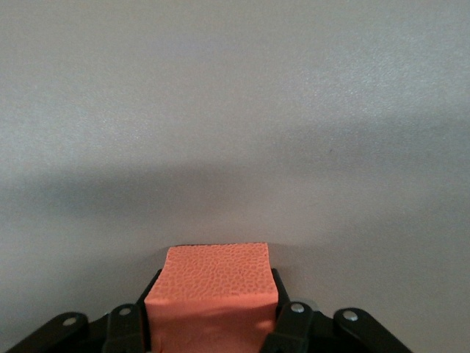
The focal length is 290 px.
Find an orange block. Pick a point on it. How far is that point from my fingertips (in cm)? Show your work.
Where the fingertips would meet: pixel (218, 281), depth ≈ 16.4 cm
Orange block: pixel (211, 301), depth ≈ 11.6 cm
Ahead = object depth - fingertip depth = 11.6 - 16.4 = -4.8 cm
Right of the fingertips ≈ 0.0 cm
Down from the fingertips ≈ -0.9 cm
Total distance = √(ahead² + right² + down²) = √((-4.8)² + 0.0² + (-0.9)²) = 4.9 cm
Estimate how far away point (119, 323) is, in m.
0.10
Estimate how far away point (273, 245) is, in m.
0.16
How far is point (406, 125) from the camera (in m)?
0.15
